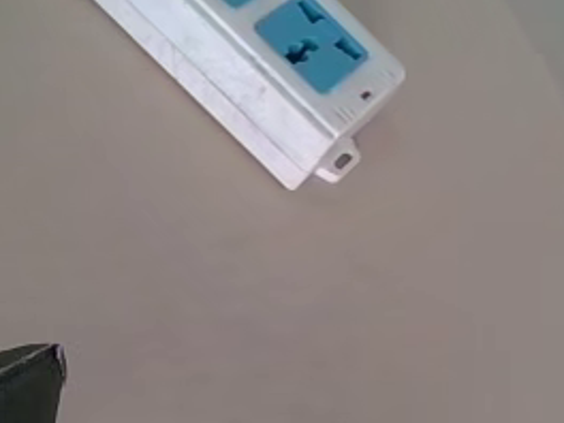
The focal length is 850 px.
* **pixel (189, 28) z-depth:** 28.6 centimeters
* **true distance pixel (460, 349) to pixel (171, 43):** 15.2 centimeters
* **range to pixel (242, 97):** 29.0 centimeters
